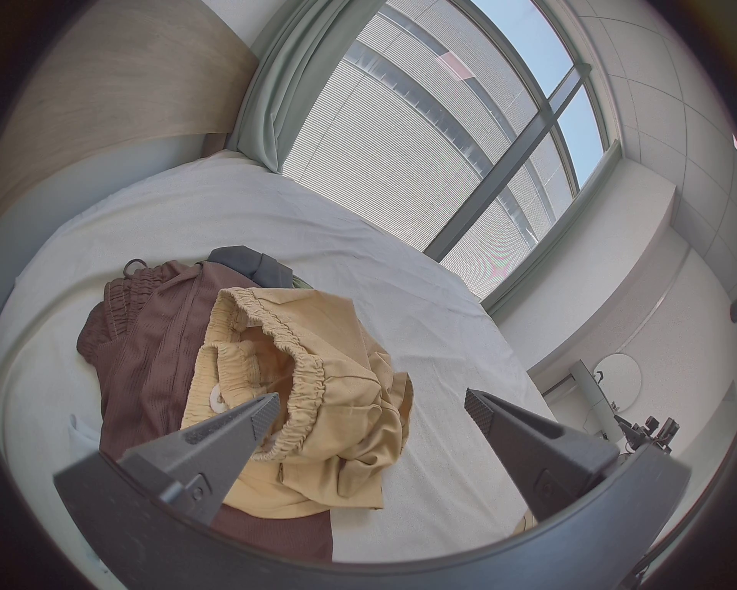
The distance between the lens and the point at (354, 452) is 0.179 meters.
The distance between the lens and the point at (352, 185) is 1.132 meters.
Ranking the point at (294, 216) and the point at (302, 137) by depth, the farther comes out as the point at (302, 137).
For the point at (400, 271) versus the point at (417, 328), closer to the camera is the point at (417, 328).
